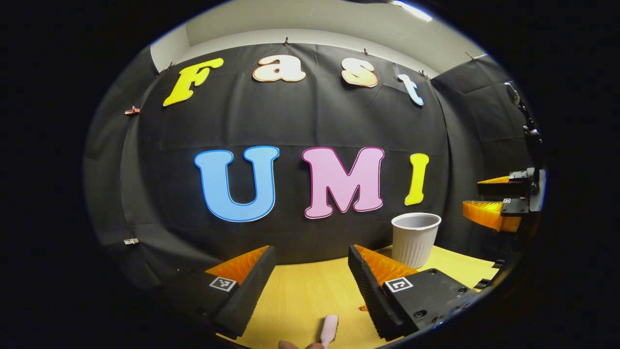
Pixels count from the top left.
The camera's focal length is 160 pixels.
How far from the camera would you say the yellow wooden desktop at x=300, y=295 is? (in m) Round it. Tell me briefly. 0.40 meters.
How far from the camera would you say the white ribbed garbage bin at x=414, y=237 is? (in m) Round it. Tell me briefly. 0.42 meters.
How far from the camera would you say pixel x=344, y=89 is? (in m) Round it. Tell me briefly. 0.53 meters.
How far from the camera would you say pixel x=328, y=245 is? (in m) Round it. Tell me briefly. 0.57 meters.
How far from the camera would you say pixel x=209, y=103 is? (in m) Round it. Tell me briefly. 0.44 meters.
How far from the camera would you say pixel x=324, y=132 is? (in m) Round it. Tell me briefly. 0.52 meters.
Say how far the white ribbed garbage bin at x=414, y=237 is from the yellow wooden desktop at x=300, y=295. (in m) Round it. Tell me briefly. They're about 0.47 meters apart.
How far away from the viewer does pixel x=316, y=214 sit? (in m) Round it. Tell me briefly. Looks like 0.54 meters.
